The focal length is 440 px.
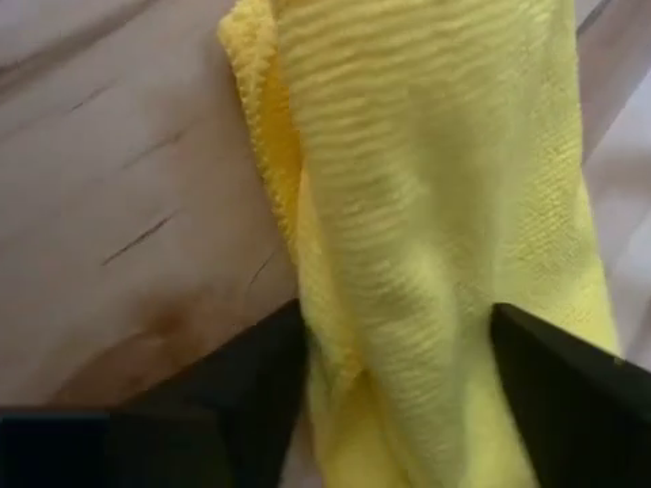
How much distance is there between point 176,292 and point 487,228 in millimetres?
69

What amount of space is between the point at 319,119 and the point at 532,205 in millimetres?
72

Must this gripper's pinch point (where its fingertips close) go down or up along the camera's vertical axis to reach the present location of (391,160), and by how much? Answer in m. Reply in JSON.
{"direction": "up", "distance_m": 0.036}

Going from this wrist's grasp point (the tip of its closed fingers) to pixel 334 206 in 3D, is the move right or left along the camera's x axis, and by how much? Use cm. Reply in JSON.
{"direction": "left", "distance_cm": 1.9}

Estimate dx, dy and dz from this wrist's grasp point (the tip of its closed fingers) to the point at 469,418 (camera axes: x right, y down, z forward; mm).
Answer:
(17, 25, 3)

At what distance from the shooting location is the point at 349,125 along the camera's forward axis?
7.9 centimetres

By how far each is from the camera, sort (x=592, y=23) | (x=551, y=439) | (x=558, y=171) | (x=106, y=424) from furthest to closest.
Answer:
1. (x=592, y=23)
2. (x=558, y=171)
3. (x=551, y=439)
4. (x=106, y=424)

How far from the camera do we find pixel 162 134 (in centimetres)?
9.0

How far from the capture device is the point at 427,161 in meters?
0.086

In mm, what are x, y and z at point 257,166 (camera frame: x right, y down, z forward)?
(-15, -17, 99)

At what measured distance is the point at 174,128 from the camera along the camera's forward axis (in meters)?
0.091

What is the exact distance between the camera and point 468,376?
10.8 centimetres

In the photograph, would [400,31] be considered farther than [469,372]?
No

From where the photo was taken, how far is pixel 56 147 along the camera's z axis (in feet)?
0.269

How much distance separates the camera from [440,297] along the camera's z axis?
93 mm

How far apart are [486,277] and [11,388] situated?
9.7 centimetres

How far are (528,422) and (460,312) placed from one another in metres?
0.028

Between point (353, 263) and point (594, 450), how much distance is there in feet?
0.166

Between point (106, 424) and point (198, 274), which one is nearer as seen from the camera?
point (106, 424)

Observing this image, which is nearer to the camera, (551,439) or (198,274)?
(551,439)

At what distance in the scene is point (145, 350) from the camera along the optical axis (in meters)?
0.090

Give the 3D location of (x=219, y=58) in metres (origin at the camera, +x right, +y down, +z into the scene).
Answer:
(-0.022, -0.039, 0.095)

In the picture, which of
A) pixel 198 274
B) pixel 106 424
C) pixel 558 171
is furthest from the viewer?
pixel 558 171

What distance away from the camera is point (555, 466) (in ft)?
0.240

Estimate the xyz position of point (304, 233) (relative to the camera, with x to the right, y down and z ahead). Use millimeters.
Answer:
(-4, -2, 92)

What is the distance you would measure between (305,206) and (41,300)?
0.050 metres

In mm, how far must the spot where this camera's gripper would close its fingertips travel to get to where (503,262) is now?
33
